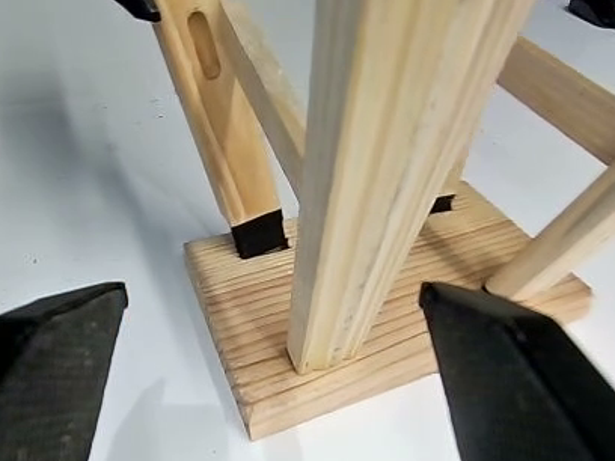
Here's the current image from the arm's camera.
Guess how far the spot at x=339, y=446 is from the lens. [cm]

22.1 cm

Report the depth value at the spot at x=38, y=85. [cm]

48.4 cm

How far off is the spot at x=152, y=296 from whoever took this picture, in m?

0.287 m

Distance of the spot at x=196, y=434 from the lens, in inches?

8.7 in

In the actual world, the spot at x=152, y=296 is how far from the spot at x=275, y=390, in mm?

116 mm

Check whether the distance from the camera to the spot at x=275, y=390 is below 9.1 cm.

no

